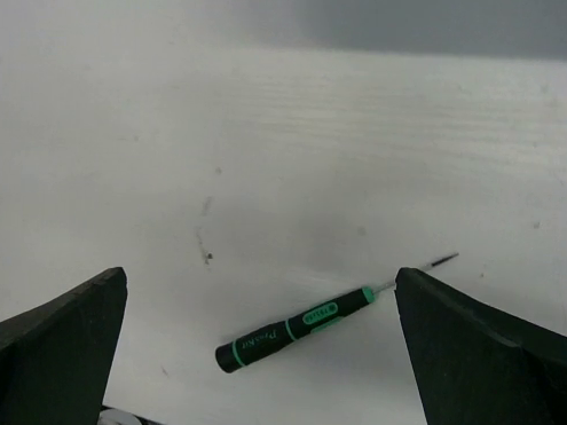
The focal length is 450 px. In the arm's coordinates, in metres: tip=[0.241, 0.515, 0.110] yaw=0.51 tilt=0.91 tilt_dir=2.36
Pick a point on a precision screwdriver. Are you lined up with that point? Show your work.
Precision screwdriver: pixel (265, 341)
Spot straight below the gripper: (328, 258)
Gap right in the image ≈ -0.034 m
Gap up in the image ≈ -0.047 m
Image right, in the arm's axes = (cos(yaw), sin(yaw)) = (cos(0.51), sin(0.51)) = (0.873, 0.488)
Image up, in the arm's axes = (-sin(yaw), cos(yaw)) = (-0.488, 0.873)
Move = gap right · image right + gap up · image up = -0.034 · (0.873, 0.488) + (-0.047) · (-0.488, 0.873) = (-0.007, -0.058) m
New position = tip + move = (0.241, 0.515) + (-0.007, -0.058) = (0.234, 0.457) m
Distance to move = √((-0.007)² + (-0.058)²) = 0.058 m
Lined up (within 0.02 m)? 0.058 ≥ 0.02, so no
